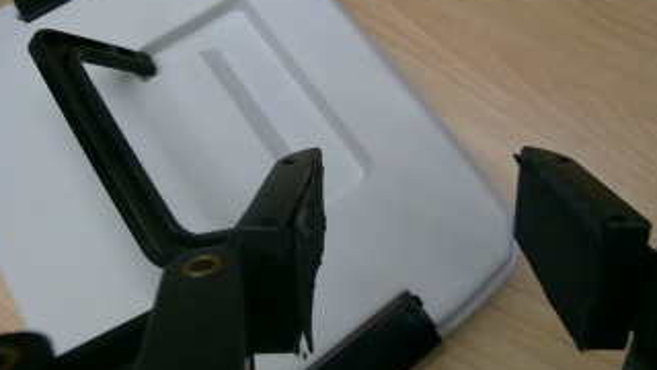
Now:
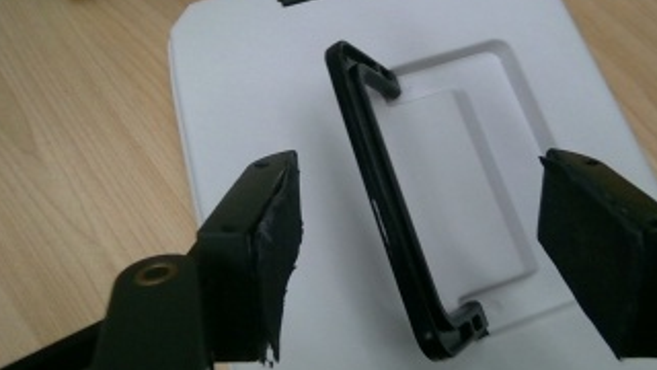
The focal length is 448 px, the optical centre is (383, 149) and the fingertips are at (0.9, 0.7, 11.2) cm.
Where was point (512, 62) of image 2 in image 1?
[252, 12]
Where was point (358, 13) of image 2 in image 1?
[100, 9]
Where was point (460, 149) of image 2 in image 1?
[219, 98]
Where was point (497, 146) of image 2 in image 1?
[254, 87]
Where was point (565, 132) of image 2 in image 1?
[311, 59]
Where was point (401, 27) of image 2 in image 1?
[143, 10]
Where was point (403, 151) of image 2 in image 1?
[158, 114]
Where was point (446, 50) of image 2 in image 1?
[189, 18]
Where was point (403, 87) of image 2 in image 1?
[158, 62]
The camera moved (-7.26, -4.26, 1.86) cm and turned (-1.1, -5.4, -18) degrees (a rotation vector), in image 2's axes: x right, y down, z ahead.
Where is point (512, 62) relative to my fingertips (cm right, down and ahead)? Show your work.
Same point in image 1: (252, 12)
Lens distortion: small
Without the rotation = (252, 12) rotated by (1.1, 5.4, 18) degrees = (344, -22)
Shift in x = 344 - 512 = -168 px
Pixels from centre = 344 - 383 = -39 px
Depth = (focal length · move right - pixels from centre · move ahead) / shift = (448 · (-7.26) - (-39) · 1.86) / (-168) = (-3252.48 - (-72.54)) / (-168) = -3179.94 / (-168) = 18.9 cm
Right of the camera = (x - centre x) · depth / focal length = (512 - 383) · 18.9 / 448 = 5.4 cm
Down from the camera = (y - centre y) · depth / focal length = (62 - 149) · 18.9 / 448 = -3.7 cm
Offset = (right, down, depth) - fingertips = (5.4, -3.7, 18.9) - (0.9, 0.7, 11.2) = (4.5, -4.4, 7.7) cm
Between the fingers? no
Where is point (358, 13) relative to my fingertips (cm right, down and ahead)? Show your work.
Same point in image 1: (100, 9)
Lens distortion: small
Without the rotation = (100, 9) rotated by (1.1, 5.4, 18) degrees = (208, -65)
Shift in x = 208 - 358 = -150 px
Pixels from centre = 208 - 383 = -175 px
Depth = (focal length · move right - pixels from centre · move ahead) / shift = (448 · (-7.26) - (-175) · 1.86) / (-150) = (-3252.48 - (-325.5)) / (-150) = -2926.98 / (-150) = 19.5 cm
Right of the camera = (x - centre x) · depth / focal length = (358 - 383) · 19.5 / 448 = -1.1 cm
Down from the camera = (y - centre y) · depth / focal length = (13 - 149) · 19.5 / 448 = -5.9 cm
Offset = (right, down, depth) - fingertips = (-1.1, -5.9, 19.5) - (0.9, 0.7, 11.2) = (-2.0, -6.6, 8.3) cm
Between the fingers? no
